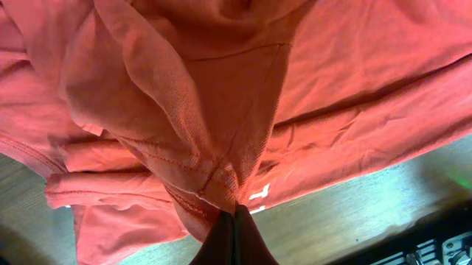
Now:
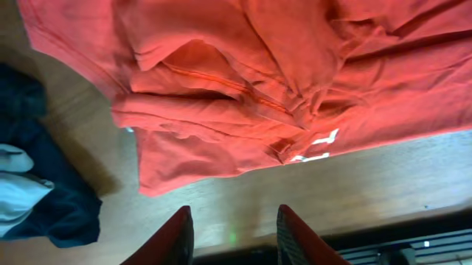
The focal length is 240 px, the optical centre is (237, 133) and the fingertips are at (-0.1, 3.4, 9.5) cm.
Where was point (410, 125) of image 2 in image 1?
[326, 174]
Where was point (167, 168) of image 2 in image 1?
[109, 241]
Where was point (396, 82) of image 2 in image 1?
[306, 143]
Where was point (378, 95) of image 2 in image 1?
[295, 154]
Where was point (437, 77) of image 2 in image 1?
[335, 137]
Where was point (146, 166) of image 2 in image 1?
[85, 243]
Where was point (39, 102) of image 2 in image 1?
out of view
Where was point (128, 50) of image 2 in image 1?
[65, 131]
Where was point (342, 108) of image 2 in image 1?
[268, 168]
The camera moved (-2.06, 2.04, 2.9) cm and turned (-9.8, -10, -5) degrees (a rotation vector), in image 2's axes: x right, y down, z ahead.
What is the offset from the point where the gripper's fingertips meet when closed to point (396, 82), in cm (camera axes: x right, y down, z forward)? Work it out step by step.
In image 1: (306, 143)
Lens distortion: small
Without the rotation = (306, 143) rotated by (9.8, 10, 5) degrees = (355, 109)
Shift in x = 355 - 396 = -41 px
Pixels from centre = 355 - 237 = 118 px
Depth = (focal length × move right - pixels from centre × move ahead) / shift = (240 × (-2.06) - 118 × 2.9) / (-41) = (-494.4 - 342.2) / (-41) = -836.6 / (-41) = 20.4 cm
Right of the camera ≈ 13.7 cm
Down from the camera ≈ -4.3 cm
From the fingertips = (right, down, depth) - fingertips = (13.7, -4.3, 20.4) - (-0.1, 3.4, 9.5) = (13.8, -7.7, 10.9) cm
Between the fingers? no
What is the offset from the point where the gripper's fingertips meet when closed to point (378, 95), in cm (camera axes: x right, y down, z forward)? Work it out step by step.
In image 1: (295, 154)
Lens distortion: small
Without the rotation = (295, 154) rotated by (9.8, 10, 5) degrees = (341, 120)
Shift in x = 341 - 378 = -37 px
Pixels from centre = 341 - 237 = 104 px
Depth = (focal length × move right - pixels from centre × move ahead) / shift = (240 × (-2.06) - 104 × 2.9) / (-37) = (-494.4 - 301.6) / (-37) = -796 / (-37) = 21.5 cm
Right of the camera ≈ 12.8 cm
Down from the camera ≈ -3.4 cm
From the fingertips = (right, down, depth) - fingertips = (12.8, -3.4, 21.5) - (-0.1, 3.4, 9.5) = (12.9, -6.8, 12.0) cm
Between the fingers? no
